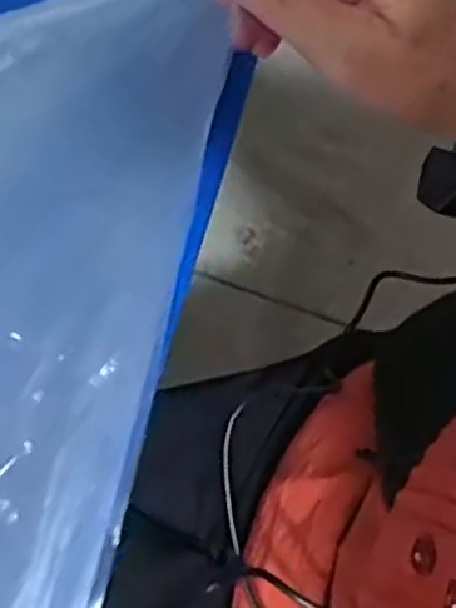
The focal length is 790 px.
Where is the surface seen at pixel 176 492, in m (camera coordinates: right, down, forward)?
(-0.034, 0.118, 0.539)

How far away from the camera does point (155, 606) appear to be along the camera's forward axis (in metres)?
0.498

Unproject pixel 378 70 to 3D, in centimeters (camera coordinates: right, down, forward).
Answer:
(5.9, -9.1, 29.7)

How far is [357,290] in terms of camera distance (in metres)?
1.209

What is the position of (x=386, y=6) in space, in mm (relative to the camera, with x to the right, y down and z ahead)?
(61, -114, 289)

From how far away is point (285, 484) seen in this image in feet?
1.483

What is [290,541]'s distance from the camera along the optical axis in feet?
1.402

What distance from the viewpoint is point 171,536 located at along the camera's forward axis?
524 mm

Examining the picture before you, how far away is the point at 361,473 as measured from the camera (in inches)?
16.29

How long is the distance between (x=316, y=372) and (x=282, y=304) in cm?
64.7

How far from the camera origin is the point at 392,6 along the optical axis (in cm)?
28.7

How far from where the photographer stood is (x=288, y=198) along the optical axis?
3.904 feet

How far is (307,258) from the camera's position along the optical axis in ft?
3.951

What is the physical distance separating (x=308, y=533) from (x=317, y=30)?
0.251 m
